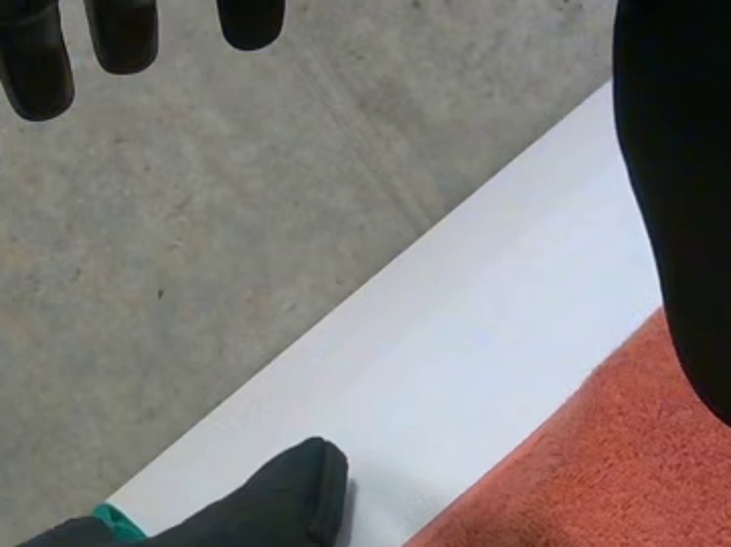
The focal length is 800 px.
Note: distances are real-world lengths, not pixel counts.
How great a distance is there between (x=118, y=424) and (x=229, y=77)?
0.939 ft

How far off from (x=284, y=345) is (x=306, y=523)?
351mm

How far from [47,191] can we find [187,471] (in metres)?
0.236

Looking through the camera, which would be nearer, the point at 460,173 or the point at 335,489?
the point at 335,489

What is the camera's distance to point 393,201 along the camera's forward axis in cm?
67.4

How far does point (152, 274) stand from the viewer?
24.08 inches

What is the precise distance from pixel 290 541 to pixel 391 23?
48.0cm

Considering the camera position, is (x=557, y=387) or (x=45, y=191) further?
(x=45, y=191)

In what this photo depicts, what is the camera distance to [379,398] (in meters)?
0.426

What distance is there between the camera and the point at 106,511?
44.0cm

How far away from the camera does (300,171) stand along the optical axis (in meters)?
0.647

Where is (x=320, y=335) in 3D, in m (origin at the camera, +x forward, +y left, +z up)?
(0.613, 0.035, -0.048)

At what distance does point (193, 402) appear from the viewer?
0.627m

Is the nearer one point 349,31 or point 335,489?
point 335,489

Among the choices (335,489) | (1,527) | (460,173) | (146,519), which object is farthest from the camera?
(460,173)

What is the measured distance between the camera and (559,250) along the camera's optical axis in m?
0.450

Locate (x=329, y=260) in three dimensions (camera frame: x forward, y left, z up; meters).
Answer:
(0.658, 0.031, 0.010)

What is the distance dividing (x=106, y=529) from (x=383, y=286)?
289mm

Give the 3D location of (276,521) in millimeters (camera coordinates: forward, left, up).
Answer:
(300, 34, -96)

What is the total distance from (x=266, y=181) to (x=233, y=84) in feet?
0.258

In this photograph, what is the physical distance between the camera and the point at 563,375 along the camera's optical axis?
1.083 ft

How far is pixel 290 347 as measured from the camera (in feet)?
2.108

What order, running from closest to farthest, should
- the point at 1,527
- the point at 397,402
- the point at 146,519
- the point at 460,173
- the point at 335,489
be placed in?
the point at 335,489
the point at 397,402
the point at 146,519
the point at 1,527
the point at 460,173
